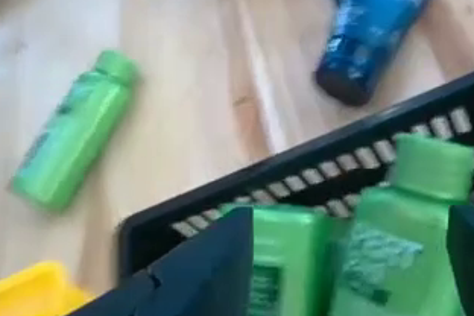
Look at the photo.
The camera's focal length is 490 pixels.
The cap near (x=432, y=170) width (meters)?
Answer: 0.022
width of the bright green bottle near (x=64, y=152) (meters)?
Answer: 0.034
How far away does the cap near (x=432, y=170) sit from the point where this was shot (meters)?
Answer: 0.139
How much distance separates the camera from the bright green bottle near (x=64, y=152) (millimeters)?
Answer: 267
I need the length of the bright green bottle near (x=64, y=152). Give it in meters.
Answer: 0.094
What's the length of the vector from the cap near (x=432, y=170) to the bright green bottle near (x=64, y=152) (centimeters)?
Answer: 21.2
